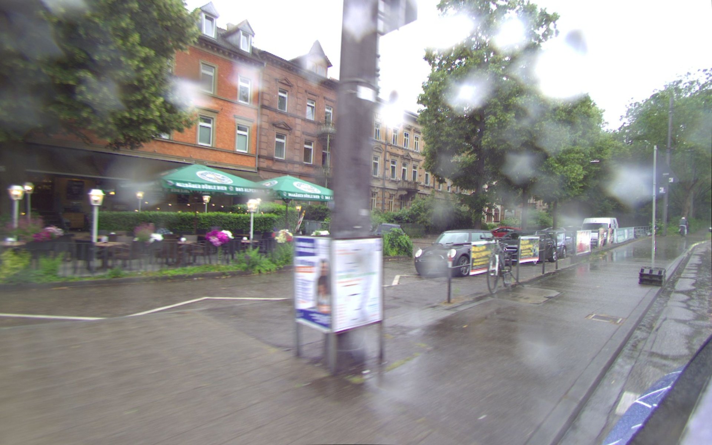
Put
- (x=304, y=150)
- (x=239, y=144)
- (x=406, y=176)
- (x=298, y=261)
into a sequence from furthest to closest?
(x=406, y=176)
(x=304, y=150)
(x=239, y=144)
(x=298, y=261)

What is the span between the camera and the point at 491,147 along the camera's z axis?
82.7ft

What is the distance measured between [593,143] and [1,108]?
47039mm

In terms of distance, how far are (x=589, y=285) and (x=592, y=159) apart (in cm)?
3804

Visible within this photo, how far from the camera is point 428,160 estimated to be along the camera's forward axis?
1057 inches

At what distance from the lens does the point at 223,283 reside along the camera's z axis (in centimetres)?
917

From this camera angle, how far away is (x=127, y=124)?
40.1ft

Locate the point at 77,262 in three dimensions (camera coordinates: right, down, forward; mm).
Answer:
(-7078, 1108, 9521)

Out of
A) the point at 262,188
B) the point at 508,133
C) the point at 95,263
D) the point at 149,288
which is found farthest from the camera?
the point at 508,133

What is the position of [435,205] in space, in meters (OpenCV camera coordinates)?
(7.66, -1.13, 33.61)

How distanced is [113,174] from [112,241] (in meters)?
10.0

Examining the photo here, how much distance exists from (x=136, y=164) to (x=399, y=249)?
50.6 feet

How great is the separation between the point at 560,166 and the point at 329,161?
1850 cm

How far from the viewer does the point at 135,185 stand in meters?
12.3

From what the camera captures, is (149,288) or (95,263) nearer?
(149,288)

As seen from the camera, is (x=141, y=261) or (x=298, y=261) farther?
(x=141, y=261)

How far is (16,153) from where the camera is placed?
46.0ft

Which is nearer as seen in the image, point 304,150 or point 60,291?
point 60,291

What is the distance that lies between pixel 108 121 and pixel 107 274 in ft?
17.1

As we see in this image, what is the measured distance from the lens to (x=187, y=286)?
29.5ft

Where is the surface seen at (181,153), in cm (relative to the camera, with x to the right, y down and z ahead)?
(-1087, -396, 2352)

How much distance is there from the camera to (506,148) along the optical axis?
73.1 feet

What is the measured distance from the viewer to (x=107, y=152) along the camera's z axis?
66.8ft
